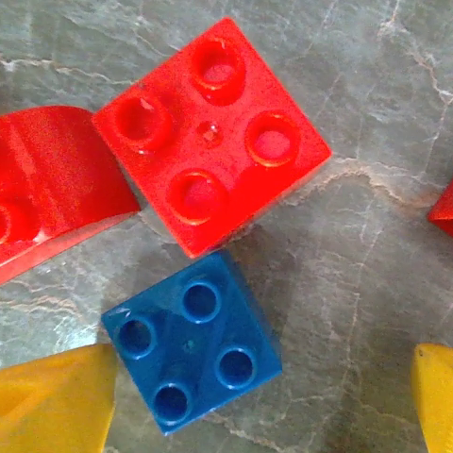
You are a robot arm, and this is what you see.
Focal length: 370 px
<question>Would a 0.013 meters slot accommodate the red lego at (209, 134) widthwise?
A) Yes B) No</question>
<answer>B) No</answer>
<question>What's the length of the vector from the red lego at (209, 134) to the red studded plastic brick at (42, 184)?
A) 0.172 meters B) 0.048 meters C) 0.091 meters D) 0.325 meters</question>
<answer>B) 0.048 meters</answer>
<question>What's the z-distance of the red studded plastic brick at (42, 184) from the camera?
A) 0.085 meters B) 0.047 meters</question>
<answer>A) 0.085 meters</answer>
